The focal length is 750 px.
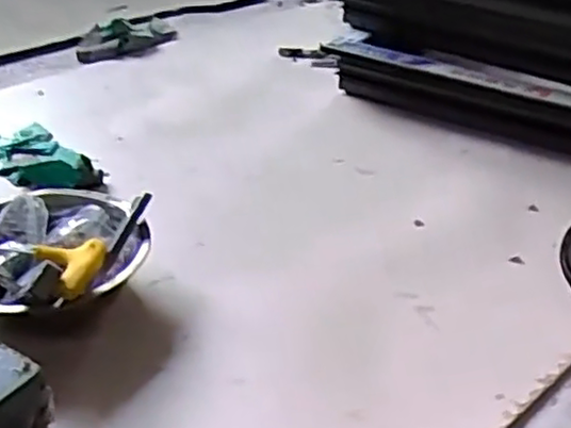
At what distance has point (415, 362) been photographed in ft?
2.065

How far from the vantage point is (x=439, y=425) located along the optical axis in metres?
0.570

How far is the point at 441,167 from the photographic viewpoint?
3.052ft

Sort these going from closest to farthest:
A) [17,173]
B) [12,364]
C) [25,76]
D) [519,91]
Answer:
[12,364] < [17,173] < [519,91] < [25,76]

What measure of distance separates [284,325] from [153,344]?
0.380 ft

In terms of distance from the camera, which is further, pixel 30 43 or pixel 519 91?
pixel 30 43

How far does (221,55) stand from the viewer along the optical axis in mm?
1190

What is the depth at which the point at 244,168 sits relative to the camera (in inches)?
35.19

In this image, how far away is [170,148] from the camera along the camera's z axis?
91.0 centimetres

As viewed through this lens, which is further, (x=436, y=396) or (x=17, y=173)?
(x=17, y=173)

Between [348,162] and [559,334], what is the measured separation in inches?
13.45

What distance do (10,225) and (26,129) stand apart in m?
0.321

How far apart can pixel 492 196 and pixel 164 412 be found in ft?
1.577

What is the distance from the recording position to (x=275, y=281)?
71.5 centimetres

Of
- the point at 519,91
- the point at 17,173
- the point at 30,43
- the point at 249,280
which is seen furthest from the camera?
the point at 30,43

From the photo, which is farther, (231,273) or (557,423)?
(231,273)

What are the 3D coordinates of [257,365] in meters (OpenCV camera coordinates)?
(-0.023, 0.124, 0.613)

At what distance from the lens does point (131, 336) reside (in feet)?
2.086

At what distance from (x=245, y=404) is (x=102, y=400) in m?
0.111

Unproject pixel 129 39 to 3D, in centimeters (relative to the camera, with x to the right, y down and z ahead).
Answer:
(-25.7, -28.7, 122.2)

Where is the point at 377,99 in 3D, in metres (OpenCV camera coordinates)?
(0.130, -0.162, 1.064)

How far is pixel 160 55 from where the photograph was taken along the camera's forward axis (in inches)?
47.02

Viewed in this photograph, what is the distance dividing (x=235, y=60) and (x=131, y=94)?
22.2 cm
